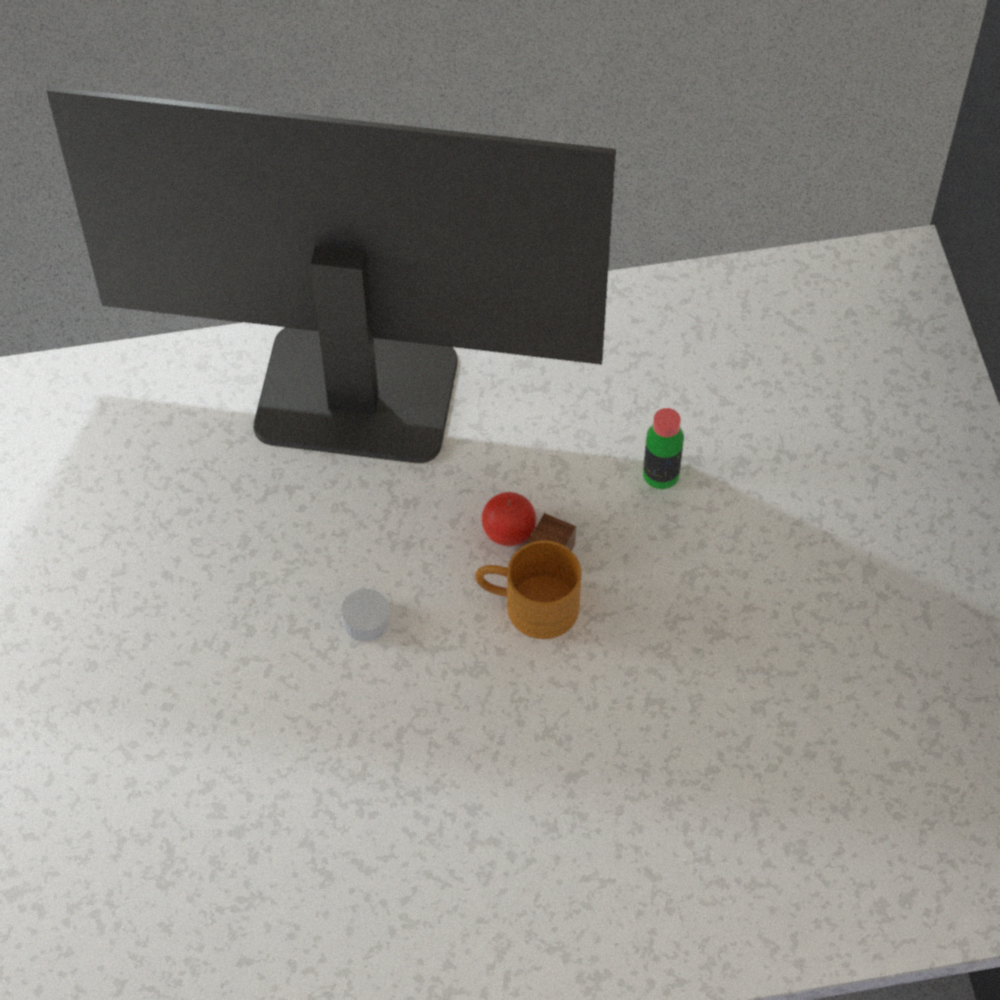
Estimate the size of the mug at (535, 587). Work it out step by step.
Actual span ~ 10.4 cm
Opposite edges: (517, 550), (559, 635)
Apparent span = sqrt((559 - 517)**2 + (635 - 550)**2) = 95 px
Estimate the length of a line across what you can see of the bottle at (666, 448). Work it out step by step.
Actual span ~ 4.2 cm
Opposite edges: (645, 446), (682, 450)
Apparent span = sqrt((682 - 645)**2 + (450 - 446)**2) = 37 px
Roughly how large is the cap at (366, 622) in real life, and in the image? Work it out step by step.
Actual span ~ 5.6 cm
Opposite edges: (362, 589), (369, 640)
Apparent span = sqrt((369 - 362)**2 + (640 - 589)**2) = 51 px
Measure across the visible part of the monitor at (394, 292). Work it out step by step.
Actual span ~ 56.8 cm
Opposite edges: (90, 259), (605, 315)
Apparent span = sqrt((605 - 90)**2 + (315 - 259)**2) = 518 px
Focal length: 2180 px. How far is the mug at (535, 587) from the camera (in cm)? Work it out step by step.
Depth = focal length * actual span / apparent span = 2180 * 10.4 / 95 = 238.7 cm
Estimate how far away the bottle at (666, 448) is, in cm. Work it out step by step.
Depth = focal length * actual span / apparent span = 2180 * 4.2 / 37 = 247.5 cm
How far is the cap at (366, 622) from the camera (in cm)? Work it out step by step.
Depth = focal length * actual span / apparent span = 2180 * 5.6 / 51 = 239.4 cm
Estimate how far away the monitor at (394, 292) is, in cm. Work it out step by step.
Depth = focal length * actual span / apparent span = 2180 * 56.8 / 518 = 239.0 cm
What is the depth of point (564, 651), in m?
2.37
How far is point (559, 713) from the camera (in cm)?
233.2
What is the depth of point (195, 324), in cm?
364.1
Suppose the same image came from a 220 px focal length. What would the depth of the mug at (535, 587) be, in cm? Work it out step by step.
Depth = focal length * actual span / apparent span = 220 * 10.4 / 95 = 24.1 cm
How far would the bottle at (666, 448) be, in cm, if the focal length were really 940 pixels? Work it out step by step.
Depth = focal length * actual span / apparent span = 940 * 4.2 / 37 = 106.7 cm
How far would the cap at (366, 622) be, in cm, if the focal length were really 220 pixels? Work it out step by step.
Depth = focal length * actual span / apparent span = 220 * 5.6 / 51 = 24.2 cm
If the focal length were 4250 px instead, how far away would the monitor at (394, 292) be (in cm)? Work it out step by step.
Depth = focal length * actual span / apparent span = 4250 * 56.8 / 518 = 466.0 cm
